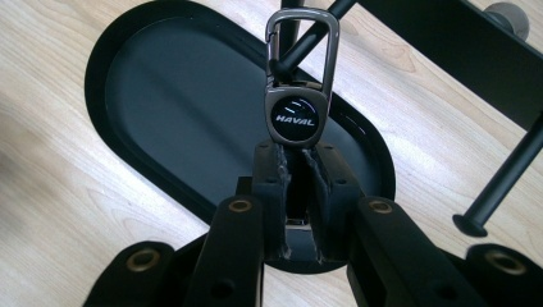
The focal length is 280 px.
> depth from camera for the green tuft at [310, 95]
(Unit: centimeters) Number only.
not found
> Do you have the black oval tray in sight?
yep
